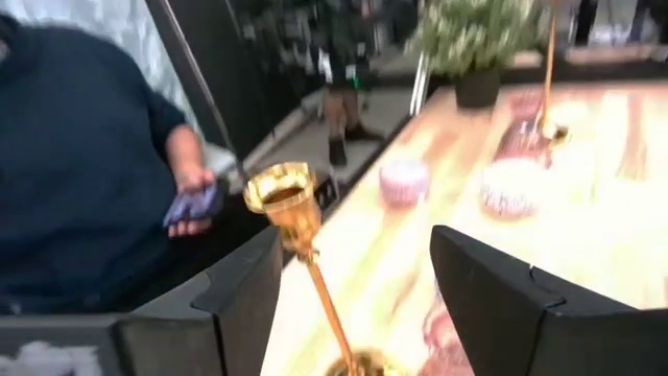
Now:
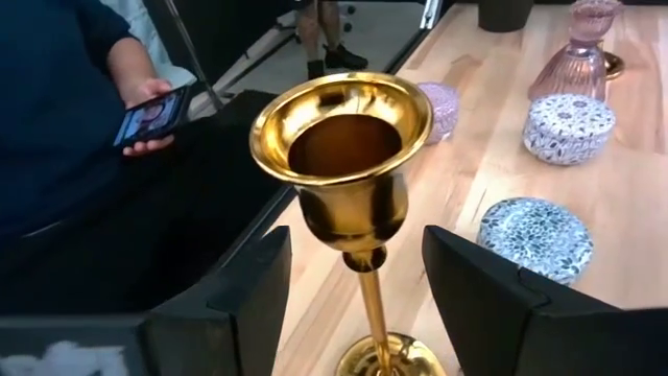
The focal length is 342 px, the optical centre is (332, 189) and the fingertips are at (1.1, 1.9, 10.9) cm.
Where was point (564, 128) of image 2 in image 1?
[507, 188]
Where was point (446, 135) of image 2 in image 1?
[421, 198]
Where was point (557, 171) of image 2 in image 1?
[509, 223]
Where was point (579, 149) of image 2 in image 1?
[520, 204]
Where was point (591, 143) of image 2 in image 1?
[529, 198]
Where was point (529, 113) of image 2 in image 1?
[484, 177]
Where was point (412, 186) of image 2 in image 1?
[391, 238]
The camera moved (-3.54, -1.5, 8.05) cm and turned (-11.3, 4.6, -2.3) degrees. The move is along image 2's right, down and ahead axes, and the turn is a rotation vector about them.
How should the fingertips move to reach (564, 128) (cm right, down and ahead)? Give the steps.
Same point in image 1: (507, 188)
Lens distortion: small
Without the rotation = (507, 188) rotated by (11.3, -4.6, 2.3) degrees = (478, 127)
Disparity in x = 478 − 564 = -86 px
Pixels from centre = 478 − 332 = 146 px
Depth = (focal length × move right − pixels from centre × move ahead) ÷ disparity = (342 × (-3.54) − 146 × 8.05) ÷ (-86) = (-1210.68 − 1175.3) ÷ (-86) = -2385.98 ÷ (-86) = 27.7 cm
Right of the camera = (x − centre x) × depth ÷ focal length = (564 − 332) × 27.7 ÷ 342 = 18.8 cm
Down from the camera = (y − centre y) × depth ÷ focal length = (128 − 189) × 27.7 ÷ 342 = -4.9 cm
From the fingertips = (right, down, depth) − fingertips = (18.8, -4.9, 27.7) − (1.1, 1.9, 10.9) = (17.7, -6.8, 16.8) cm
Would closing now pinch that exact spot? no
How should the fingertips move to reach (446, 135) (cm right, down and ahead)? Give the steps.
Same point in image 1: (421, 198)
Lens distortion: small
Without the rotation = (421, 198) rotated by (11.3, -4.6, 2.3) degrees = (394, 133)
Disparity in x = 394 − 446 = -52 px
Pixels from centre = 394 − 332 = 62 px
Depth = (focal length × move right − pixels from centre × move ahead) ÷ disparity = (342 × (-3.54) − 62 × 8.05) ÷ (-52) = (-1210.68 − 499.1) ÷ (-52) = -1709.78 ÷ (-52) = 32.9 cm
Right of the camera = (x − centre x) × depth ÷ focal length = (446 − 332) × 32.9 ÷ 342 = 11.0 cm
Down from the camera = (y − centre y) × depth ÷ focal length = (135 − 189) × 32.9 ÷ 342 = -5.2 cm
From the fingertips = (right, down, depth) − fingertips = (11.0, -5.2, 32.9) − (1.1, 1.9, 10.9) = (9.9, -7.1, 22.0) cm
Would closing now pinch that exact spot? no
